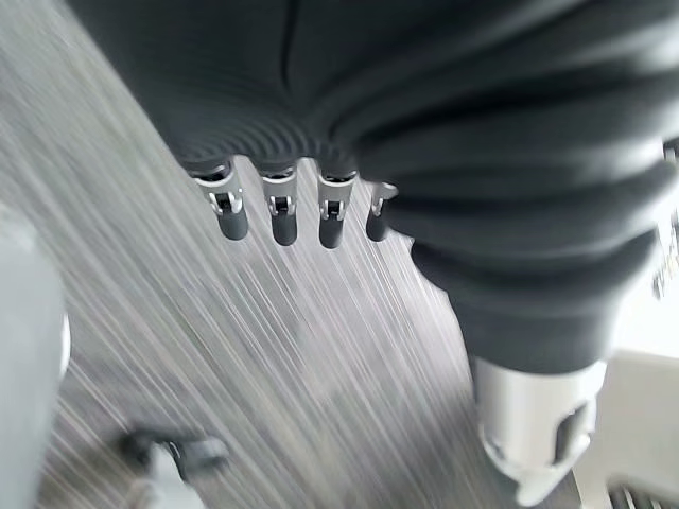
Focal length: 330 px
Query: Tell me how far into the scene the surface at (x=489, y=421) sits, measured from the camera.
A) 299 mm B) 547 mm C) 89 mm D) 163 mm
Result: C
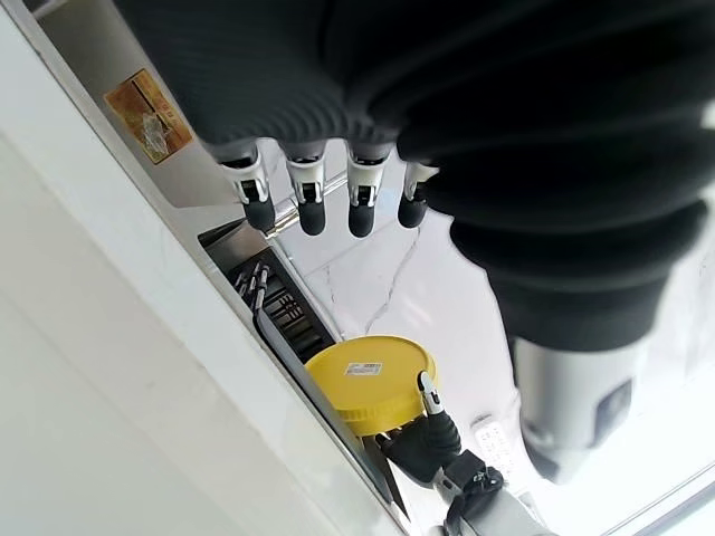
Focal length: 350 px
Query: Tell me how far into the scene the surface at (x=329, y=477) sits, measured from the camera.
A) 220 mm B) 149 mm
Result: A
